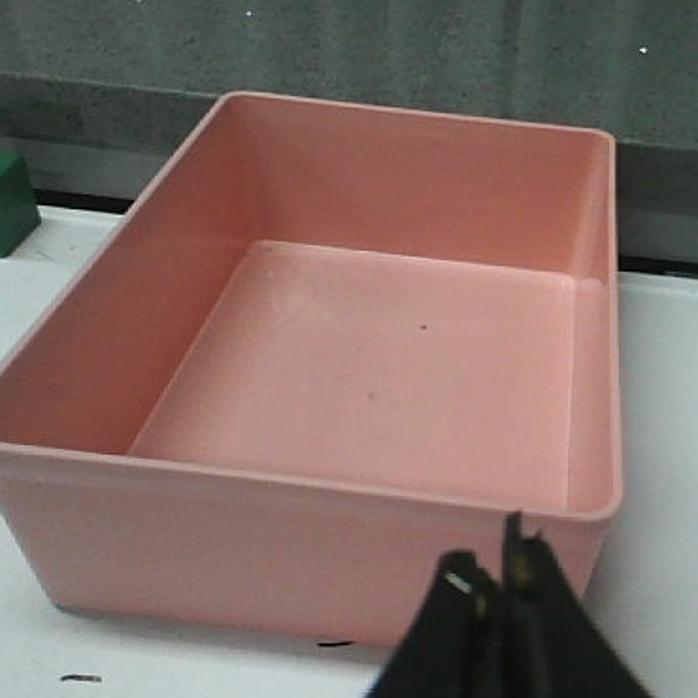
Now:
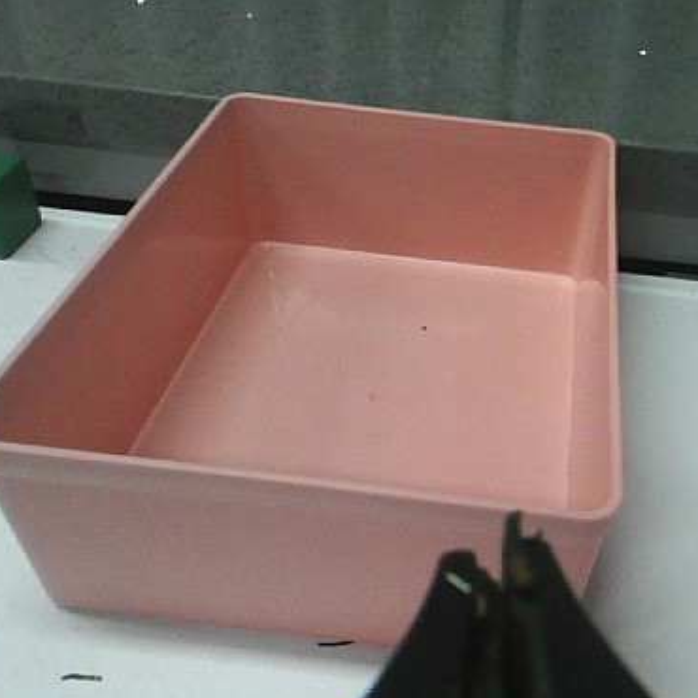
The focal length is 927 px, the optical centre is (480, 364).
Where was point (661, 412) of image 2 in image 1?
[661, 411]
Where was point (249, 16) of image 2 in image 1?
[248, 13]
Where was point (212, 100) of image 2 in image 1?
[211, 98]
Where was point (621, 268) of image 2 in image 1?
[621, 267]
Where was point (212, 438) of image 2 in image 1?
[211, 438]
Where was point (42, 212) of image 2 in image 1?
[41, 210]
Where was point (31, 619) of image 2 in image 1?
[29, 620]
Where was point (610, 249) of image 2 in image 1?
[610, 248]
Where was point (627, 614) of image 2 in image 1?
[627, 614]
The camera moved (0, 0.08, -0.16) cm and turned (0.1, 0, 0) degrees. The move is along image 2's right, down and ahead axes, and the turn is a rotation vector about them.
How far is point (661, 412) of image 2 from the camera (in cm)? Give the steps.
Same point in image 1: (661, 411)
Lens distortion: small
With the camera's turn undone = (661, 411) rotated by (-0.1, 0, 0) degrees = (661, 413)
Shift in y = 413 - 412 = 1 px, too small to triangulate
Depth ≈ 52.3 cm
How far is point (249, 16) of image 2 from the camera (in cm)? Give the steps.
Same point in image 1: (248, 13)
Lens distortion: small
With the camera's turn undone = (248, 13) rotated by (-0.1, 0, 0) degrees = (248, 15)
Shift in x = 248 - 249 = -1 px, too small to triangulate
Depth ≈ 70.6 cm
